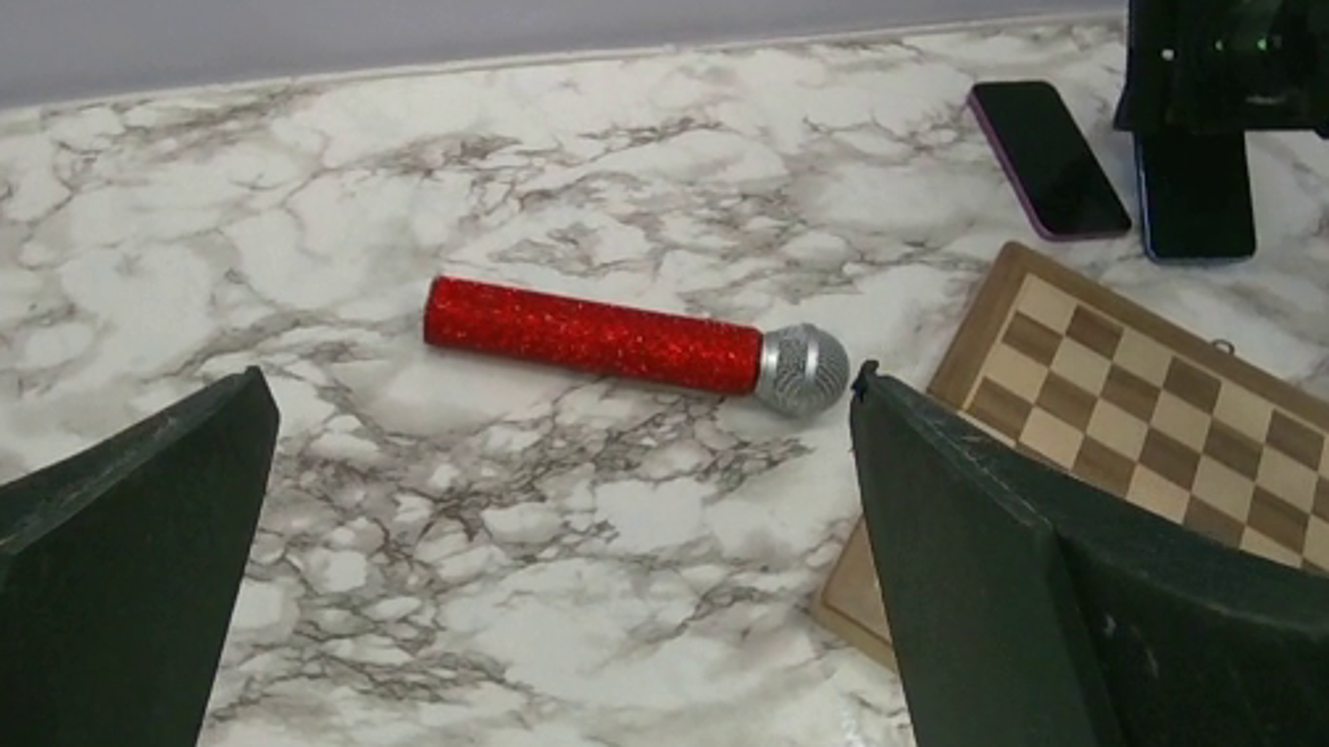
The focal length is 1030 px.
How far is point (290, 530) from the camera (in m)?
0.509
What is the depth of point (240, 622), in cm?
48.0
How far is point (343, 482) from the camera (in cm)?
52.8
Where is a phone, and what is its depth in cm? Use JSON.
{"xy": [1067, 195], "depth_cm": 71.1}
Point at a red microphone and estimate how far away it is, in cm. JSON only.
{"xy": [793, 366], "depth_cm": 55.0}
